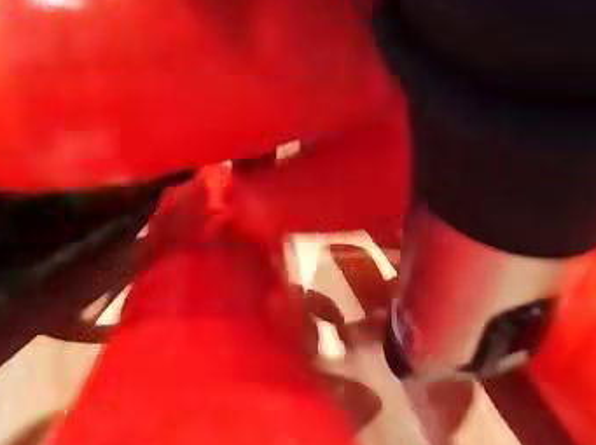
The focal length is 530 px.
[INFO] the carrot near <114, 35>/the spot at pixel <191, 182> farther from lens: spot at pixel <191, 182>
[INFO] nearer to lens (the spot at pixel <423, 194> / the spot at pixel <102, 219>): spot at pixel <423, 194>
[INFO] distance camera to the spot at pixel <553, 330> (centimeters): 8.1
[INFO] the spot at pixel <18, 60> distance from viewpoint (centimeters): 6.8
[INFO] camera depth of the spot at pixel <140, 166> (centimeters): 7.5
[INFO] the spot at pixel <345, 128> distance to camera (centimeters): 9.0
[INFO] measured distance the spot at pixel <140, 166> to the carrot near <114, 35> (centimeters): 1.8
